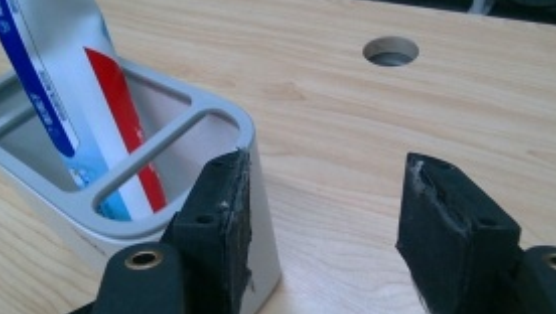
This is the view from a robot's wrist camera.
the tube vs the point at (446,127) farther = The point at (446,127).
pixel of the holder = (262,234)
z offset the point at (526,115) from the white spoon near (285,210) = Not in view.
